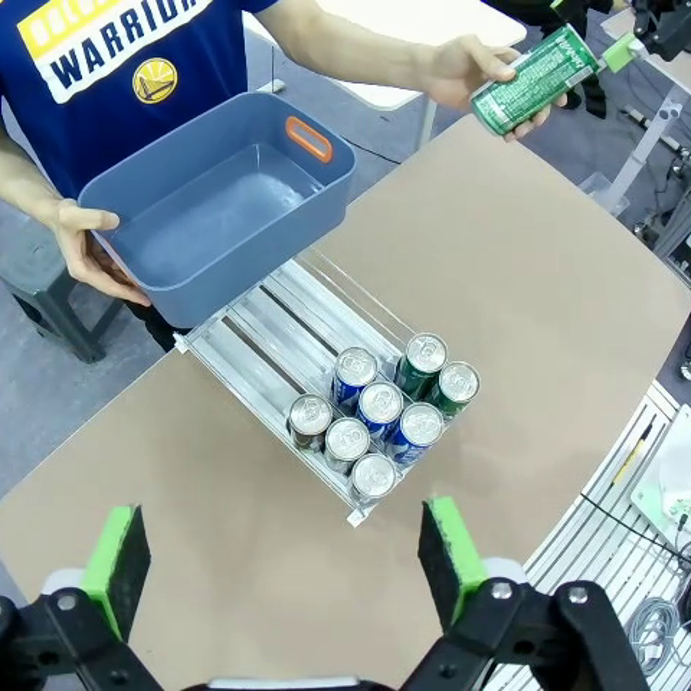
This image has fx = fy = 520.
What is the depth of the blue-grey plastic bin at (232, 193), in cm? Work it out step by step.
True span ~ 28.9 cm
Edge pixels: (124, 266), (323, 127)
Span in the image = sqrt((323 - 124)**2 + (266 - 127)**2) = 243 px
Distance = focal length * true span / span in the image = 520 * 28.9 / 243 = 61.8 cm
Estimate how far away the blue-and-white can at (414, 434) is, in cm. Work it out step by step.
True span ~ 4.6 cm
Edge pixels: (400, 420), (428, 447)
Span in the image = sqrt((428 - 400)**2 + (447 - 420)**2) = 39 px
Distance = focal length * true span / span in the image = 520 * 4.6 / 39 = 61.3 cm
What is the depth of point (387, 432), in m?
0.639
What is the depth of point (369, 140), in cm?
211.5
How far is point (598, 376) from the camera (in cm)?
73.0
